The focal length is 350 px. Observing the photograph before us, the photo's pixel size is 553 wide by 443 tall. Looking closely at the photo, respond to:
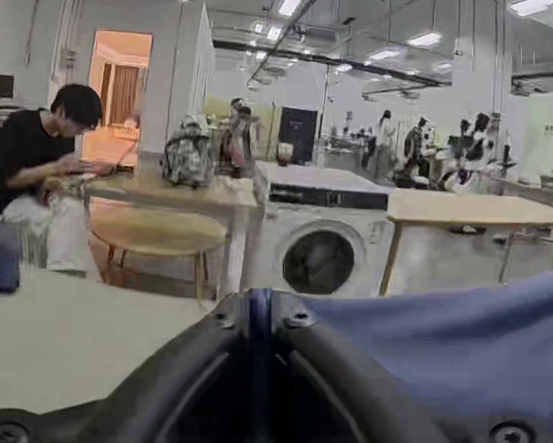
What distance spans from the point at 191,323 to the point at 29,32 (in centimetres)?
629.8

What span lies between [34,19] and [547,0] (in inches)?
329.91

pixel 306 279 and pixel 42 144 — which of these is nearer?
pixel 42 144

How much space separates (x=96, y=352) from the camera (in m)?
0.68

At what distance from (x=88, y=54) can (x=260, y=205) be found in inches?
231.06

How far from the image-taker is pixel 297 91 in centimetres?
801.2

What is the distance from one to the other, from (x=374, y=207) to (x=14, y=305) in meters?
1.45

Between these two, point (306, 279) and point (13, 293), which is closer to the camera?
point (13, 293)

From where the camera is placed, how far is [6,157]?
125.3 centimetres

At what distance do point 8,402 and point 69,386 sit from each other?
127mm

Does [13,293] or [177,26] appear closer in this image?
[13,293]

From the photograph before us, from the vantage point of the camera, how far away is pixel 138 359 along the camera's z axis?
2.331 ft

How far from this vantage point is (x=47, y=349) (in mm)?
628

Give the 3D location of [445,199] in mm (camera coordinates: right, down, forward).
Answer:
(1151, -110, 2233)

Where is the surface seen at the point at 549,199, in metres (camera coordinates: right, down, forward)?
(3.720, -0.081, 3.899)

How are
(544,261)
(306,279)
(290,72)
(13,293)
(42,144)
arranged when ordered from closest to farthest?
(13,293) → (42,144) → (306,279) → (544,261) → (290,72)

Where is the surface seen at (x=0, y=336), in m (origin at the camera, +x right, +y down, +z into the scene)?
(-0.587, 0.291, 0.596)

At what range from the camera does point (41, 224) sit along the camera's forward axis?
1.40 meters

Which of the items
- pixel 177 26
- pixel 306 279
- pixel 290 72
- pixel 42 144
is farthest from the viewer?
pixel 290 72

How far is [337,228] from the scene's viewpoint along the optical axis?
5.264ft

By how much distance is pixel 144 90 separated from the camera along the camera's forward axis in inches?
226.72

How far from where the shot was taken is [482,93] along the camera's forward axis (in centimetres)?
588.6

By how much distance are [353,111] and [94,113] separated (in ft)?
24.52
